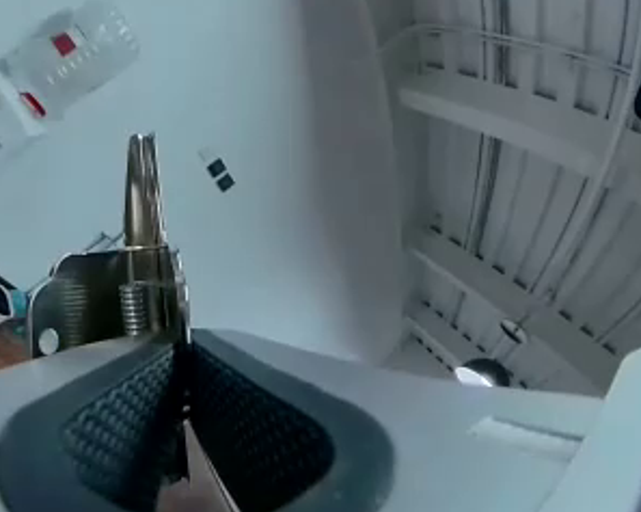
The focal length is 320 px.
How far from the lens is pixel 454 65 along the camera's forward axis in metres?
2.036

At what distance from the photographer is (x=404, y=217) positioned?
131.79 inches

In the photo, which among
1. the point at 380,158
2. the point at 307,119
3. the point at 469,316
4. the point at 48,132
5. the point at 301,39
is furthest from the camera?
the point at 469,316

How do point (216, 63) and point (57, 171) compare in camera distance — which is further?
point (216, 63)

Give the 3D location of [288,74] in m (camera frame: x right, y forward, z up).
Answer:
(-0.120, 1.613, 0.961)

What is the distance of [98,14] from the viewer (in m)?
0.679

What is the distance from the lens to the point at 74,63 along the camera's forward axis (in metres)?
0.701

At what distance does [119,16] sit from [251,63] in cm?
78.5

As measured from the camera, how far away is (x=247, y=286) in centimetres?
244.0

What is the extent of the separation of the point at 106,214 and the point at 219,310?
48.44 inches

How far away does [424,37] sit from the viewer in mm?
2004

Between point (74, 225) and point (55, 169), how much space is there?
0.326 meters

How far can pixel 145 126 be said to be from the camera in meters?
1.248

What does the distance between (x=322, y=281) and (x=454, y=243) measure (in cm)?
151.1

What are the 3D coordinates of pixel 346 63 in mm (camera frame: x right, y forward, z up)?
(224, 1829, 1119)

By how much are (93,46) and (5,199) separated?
0.849 metres

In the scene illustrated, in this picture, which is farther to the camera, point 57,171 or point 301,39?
point 301,39

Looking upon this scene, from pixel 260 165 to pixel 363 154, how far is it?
35.06 inches

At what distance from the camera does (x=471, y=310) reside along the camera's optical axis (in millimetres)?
4408

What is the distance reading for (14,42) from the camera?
65.1 centimetres

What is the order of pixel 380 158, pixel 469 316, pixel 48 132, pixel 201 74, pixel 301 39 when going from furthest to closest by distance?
pixel 469 316, pixel 380 158, pixel 301 39, pixel 201 74, pixel 48 132

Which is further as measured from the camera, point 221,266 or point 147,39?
point 221,266

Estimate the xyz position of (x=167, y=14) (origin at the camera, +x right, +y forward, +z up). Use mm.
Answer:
(-565, 1011, 1002)
